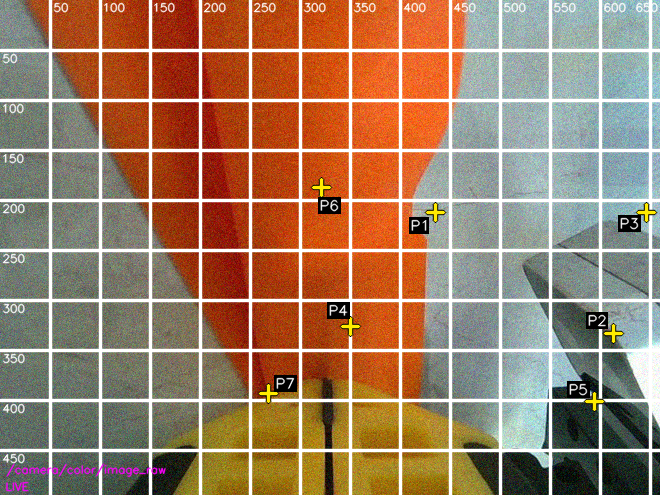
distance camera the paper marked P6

3.3 inches

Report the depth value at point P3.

12.1 inches

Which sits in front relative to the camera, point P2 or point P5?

point P2

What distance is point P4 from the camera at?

3.8 inches

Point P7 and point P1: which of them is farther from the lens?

point P1

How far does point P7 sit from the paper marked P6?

1.7 inches

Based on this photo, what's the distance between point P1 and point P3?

11.4 inches

